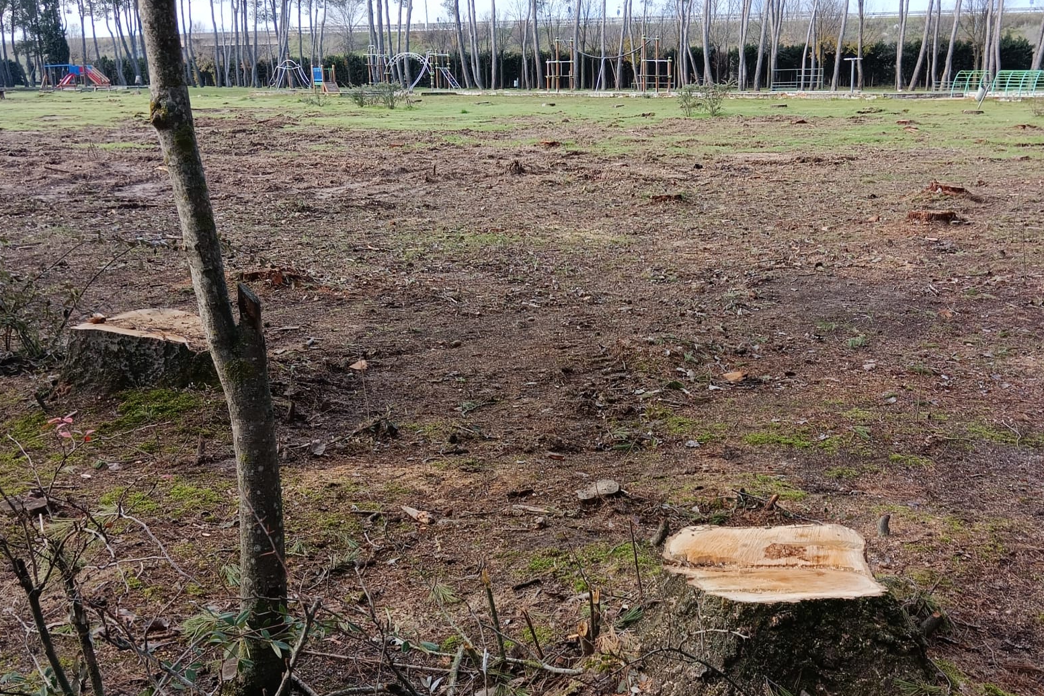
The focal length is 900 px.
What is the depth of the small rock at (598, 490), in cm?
419.5
